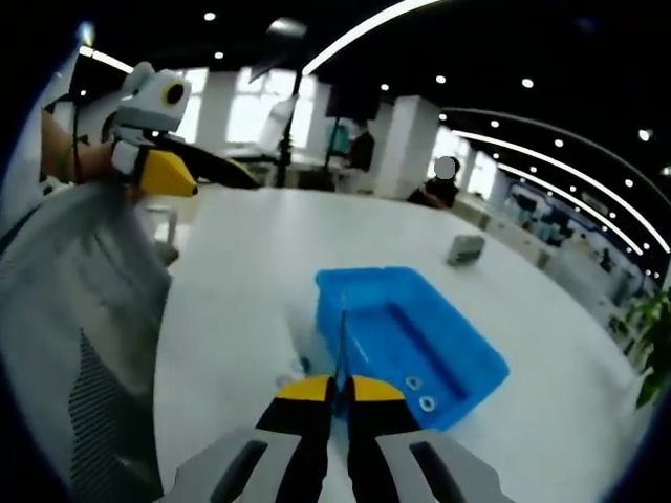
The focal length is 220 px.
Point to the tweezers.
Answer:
(343, 331)

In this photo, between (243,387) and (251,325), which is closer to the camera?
(243,387)

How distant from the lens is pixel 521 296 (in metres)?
0.388

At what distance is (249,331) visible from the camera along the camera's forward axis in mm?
191

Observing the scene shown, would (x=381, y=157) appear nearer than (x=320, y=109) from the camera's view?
No

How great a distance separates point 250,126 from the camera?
2971 millimetres

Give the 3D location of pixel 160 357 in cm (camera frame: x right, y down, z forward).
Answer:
(-15.3, 7.7, 13.5)

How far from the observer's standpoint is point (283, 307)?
232mm

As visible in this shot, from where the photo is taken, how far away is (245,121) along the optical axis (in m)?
2.888

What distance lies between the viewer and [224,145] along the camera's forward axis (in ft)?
9.787

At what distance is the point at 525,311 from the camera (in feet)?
1.080

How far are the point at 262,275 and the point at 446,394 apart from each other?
24.9 cm

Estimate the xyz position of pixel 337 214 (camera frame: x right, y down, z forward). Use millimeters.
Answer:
(-4, -141, 566)

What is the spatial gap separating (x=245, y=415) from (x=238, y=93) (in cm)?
419.4

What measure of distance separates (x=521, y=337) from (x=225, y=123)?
4188mm

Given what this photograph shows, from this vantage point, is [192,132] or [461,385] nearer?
[461,385]

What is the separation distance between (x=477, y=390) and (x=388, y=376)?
0.086 m

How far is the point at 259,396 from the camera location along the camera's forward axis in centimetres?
13.9
